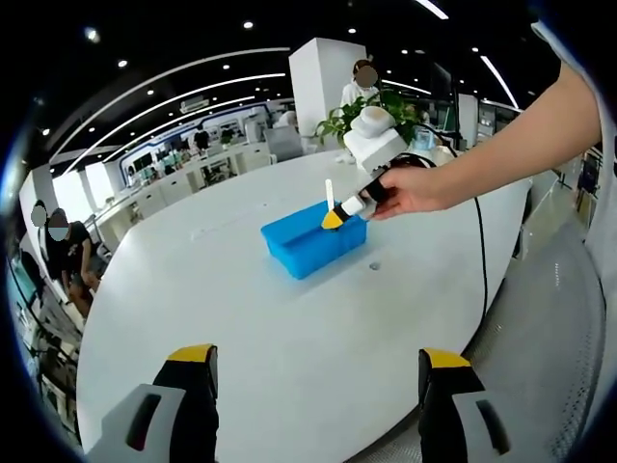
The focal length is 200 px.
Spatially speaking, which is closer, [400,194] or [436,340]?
[436,340]

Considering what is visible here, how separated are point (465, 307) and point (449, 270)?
78mm

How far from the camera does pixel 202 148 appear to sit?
3.942 meters

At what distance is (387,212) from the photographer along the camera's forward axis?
30.1cm

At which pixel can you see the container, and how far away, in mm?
(308, 255), 306 mm

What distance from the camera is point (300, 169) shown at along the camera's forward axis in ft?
2.922

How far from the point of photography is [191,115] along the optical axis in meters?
3.472

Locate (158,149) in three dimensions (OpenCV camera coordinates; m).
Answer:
(-3.948, -2.470, 3.341)

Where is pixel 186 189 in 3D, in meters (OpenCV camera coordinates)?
(-1.641, -0.743, 2.037)

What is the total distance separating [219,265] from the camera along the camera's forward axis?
0.379m

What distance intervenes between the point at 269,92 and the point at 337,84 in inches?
117.84

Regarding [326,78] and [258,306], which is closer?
[258,306]

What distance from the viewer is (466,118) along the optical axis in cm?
373.6

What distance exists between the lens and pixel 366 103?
1.970 ft

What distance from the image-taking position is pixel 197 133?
3.744 meters

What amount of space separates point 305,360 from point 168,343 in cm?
22.7

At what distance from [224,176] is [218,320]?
4.538 m
